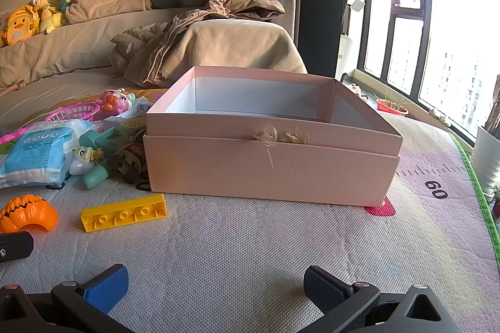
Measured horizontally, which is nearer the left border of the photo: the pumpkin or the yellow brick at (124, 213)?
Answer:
The pumpkin
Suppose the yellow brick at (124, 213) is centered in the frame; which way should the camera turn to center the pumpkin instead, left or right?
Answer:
Left
